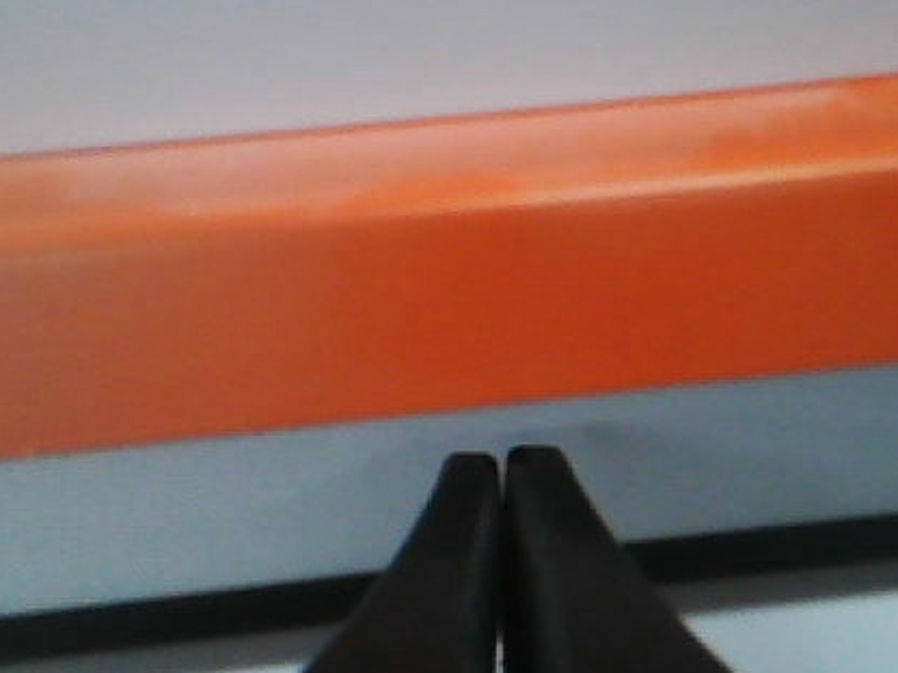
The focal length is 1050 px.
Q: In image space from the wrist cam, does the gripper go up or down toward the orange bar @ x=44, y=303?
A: up
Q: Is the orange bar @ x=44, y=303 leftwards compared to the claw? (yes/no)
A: yes
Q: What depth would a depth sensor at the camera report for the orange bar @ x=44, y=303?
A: 9.7 cm
